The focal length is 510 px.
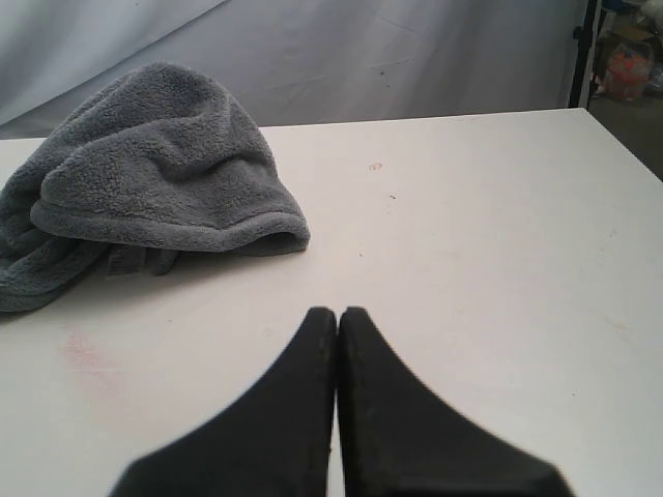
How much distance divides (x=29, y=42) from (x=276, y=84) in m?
0.525

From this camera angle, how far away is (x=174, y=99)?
46.0 cm

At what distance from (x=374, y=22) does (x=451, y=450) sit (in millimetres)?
1193

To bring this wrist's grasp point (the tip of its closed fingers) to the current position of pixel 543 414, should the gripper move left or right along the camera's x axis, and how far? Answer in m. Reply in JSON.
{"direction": "right", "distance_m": 0.124}

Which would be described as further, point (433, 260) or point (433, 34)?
point (433, 34)

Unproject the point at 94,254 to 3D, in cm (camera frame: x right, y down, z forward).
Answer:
(-19.4, 2.2, 42.2)

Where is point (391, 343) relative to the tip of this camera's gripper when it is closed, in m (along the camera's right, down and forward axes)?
(0.040, 0.047, 0.236)

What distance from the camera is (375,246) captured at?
44.8 centimetres

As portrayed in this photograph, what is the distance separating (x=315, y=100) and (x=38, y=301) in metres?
0.926

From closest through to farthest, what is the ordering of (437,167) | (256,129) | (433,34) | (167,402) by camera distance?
(167,402) → (256,129) → (437,167) → (433,34)

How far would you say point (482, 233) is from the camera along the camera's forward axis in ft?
1.499

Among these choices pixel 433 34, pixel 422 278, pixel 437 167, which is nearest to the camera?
pixel 422 278

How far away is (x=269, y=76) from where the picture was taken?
118.4 centimetres

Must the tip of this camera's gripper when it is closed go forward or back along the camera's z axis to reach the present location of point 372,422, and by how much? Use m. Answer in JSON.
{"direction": "back", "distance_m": 0.051}

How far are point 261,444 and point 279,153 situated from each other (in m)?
0.567

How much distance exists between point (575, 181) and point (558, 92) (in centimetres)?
78.9

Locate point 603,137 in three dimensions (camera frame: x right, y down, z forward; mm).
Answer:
(321, -106, 607)

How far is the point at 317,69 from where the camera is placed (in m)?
1.193

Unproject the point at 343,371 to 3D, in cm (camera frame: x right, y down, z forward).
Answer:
(0.2, 2.8, 9.8)

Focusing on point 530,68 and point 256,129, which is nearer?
point 256,129

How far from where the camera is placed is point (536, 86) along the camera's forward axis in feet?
3.933

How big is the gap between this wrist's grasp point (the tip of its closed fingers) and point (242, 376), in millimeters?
235

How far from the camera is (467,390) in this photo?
0.321 meters

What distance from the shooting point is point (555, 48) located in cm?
115.6

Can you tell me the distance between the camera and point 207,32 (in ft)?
3.662

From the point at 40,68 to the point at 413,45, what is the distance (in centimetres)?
82.8
